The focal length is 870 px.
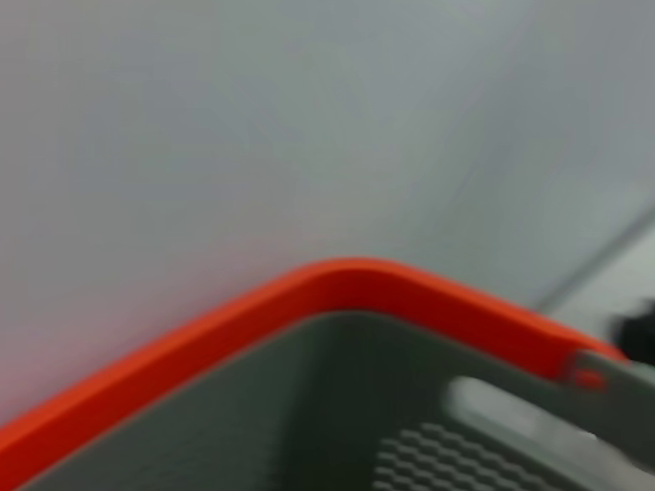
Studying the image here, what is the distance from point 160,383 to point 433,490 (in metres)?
0.156

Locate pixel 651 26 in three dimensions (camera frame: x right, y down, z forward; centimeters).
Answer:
(23.7, -16.1, 64.7)

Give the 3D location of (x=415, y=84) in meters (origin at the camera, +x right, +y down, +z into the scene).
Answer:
(0.044, -0.082, 0.440)

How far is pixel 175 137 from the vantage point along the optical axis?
0.330 meters

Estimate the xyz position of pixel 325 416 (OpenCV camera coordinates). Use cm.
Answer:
(-0.1, 8.3, 42.5)

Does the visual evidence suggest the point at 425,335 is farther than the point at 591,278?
No

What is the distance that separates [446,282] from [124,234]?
141 mm

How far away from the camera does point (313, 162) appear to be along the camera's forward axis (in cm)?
40.2

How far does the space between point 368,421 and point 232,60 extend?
19.0cm

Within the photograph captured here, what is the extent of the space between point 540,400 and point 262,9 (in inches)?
7.72

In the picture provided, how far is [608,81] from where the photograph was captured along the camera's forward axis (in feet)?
2.061

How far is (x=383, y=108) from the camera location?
428mm

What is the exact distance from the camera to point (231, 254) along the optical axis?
38.3 cm

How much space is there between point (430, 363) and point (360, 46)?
0.147m

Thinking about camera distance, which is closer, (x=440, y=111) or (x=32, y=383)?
(x=32, y=383)

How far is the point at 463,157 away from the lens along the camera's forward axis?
50.7 centimetres

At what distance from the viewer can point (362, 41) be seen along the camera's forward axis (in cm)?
39.3

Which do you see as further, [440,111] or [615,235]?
[615,235]

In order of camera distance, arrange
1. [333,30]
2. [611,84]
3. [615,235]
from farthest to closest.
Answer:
[615,235] → [611,84] → [333,30]

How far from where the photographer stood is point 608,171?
696mm

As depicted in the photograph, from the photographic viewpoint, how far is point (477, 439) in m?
0.397

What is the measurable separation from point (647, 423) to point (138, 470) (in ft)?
0.653

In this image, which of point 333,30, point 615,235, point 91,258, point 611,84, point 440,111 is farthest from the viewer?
point 615,235
